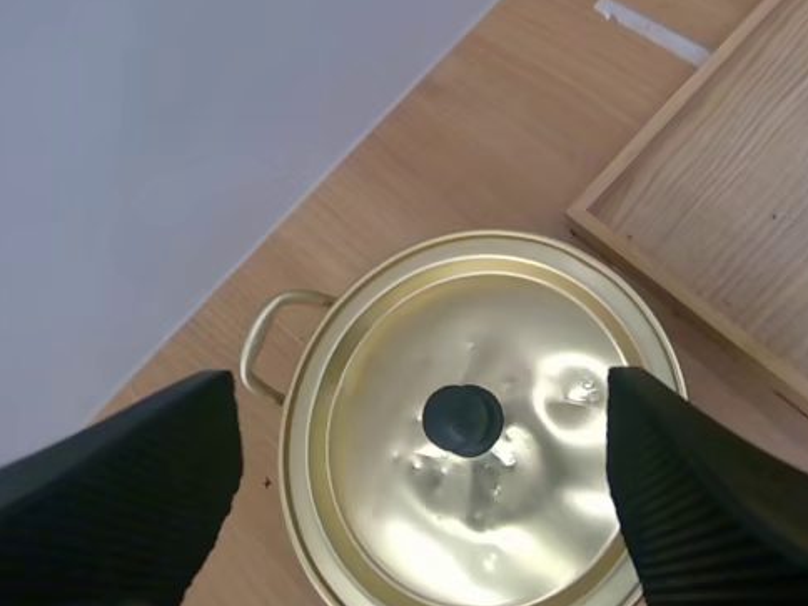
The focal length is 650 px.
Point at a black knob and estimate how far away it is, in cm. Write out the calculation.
Pixel: (463, 414)
Endpoints: (449, 451), (476, 386)
Apparent size = √((476 - 449)² + (451 - 386)²) = 70 px
True size ≈ 2.5 cm
Distance from the camera = focal length · true size / apparent size = 650 · 2.5 / 70 = 23.2 cm
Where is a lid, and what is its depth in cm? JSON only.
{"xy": [448, 501], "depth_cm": 25.2}
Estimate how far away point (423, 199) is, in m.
0.394
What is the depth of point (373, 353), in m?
0.288
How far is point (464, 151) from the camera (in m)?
0.400
